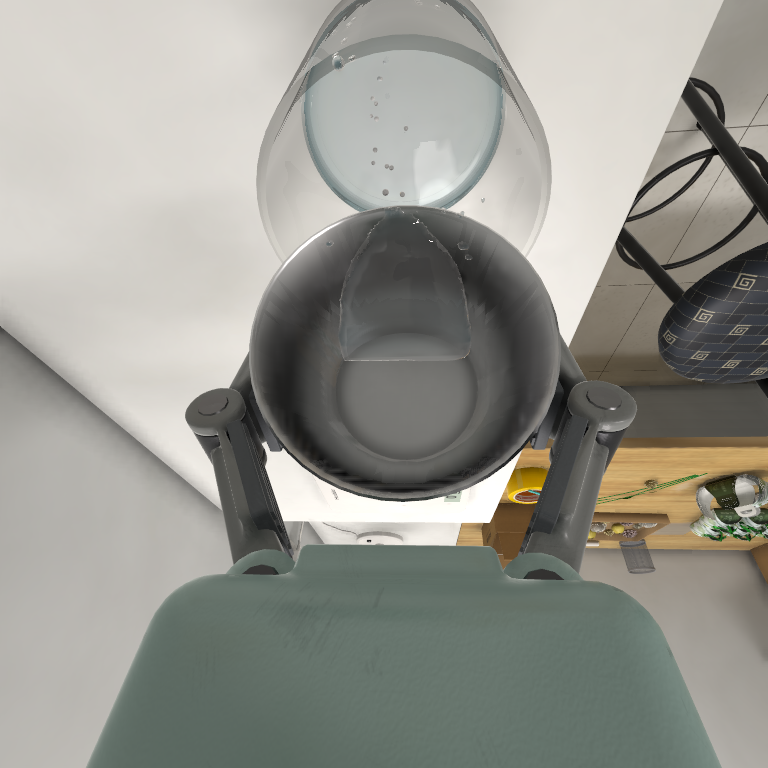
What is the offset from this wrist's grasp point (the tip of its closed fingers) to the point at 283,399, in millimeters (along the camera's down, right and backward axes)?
(16, -36, 25)

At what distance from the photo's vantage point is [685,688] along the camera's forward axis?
0.04m

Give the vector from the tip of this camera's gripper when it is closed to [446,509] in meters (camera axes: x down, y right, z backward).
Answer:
(0.213, 0.093, -0.481)

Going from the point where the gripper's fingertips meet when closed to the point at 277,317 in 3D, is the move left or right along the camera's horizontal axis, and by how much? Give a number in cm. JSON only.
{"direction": "left", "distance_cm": 3.8}

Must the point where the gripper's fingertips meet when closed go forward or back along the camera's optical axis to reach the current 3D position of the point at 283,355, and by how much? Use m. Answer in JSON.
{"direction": "back", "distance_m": 0.019}

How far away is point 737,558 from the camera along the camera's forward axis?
138.6 cm

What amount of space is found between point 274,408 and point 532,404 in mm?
67

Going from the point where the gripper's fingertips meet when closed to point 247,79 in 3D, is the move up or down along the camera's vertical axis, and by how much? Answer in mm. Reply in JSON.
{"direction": "up", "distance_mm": 138}

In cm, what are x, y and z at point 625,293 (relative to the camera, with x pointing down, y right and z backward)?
(-33.4, 89.2, -142.3)

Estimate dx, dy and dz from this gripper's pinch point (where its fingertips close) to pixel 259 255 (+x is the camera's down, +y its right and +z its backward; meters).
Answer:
(-0.078, -0.094, -0.135)

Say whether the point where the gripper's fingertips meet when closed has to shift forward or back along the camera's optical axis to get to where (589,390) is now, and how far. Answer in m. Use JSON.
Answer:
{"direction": "back", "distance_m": 0.040}

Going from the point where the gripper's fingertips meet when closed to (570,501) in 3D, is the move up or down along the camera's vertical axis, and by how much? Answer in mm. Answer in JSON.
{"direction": "down", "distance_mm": 35}

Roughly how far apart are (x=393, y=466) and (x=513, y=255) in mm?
76

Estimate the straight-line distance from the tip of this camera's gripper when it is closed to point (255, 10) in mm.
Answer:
169

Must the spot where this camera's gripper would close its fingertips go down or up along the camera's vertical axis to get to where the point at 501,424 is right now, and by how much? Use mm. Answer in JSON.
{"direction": "down", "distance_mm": 24}

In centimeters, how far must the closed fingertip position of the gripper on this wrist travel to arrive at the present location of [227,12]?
17.5

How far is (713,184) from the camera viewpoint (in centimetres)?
110.5

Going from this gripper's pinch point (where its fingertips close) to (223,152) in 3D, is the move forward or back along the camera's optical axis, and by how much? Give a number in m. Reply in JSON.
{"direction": "forward", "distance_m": 0.082}

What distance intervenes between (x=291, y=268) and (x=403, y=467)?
0.240 feet

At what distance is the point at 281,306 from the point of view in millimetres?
112
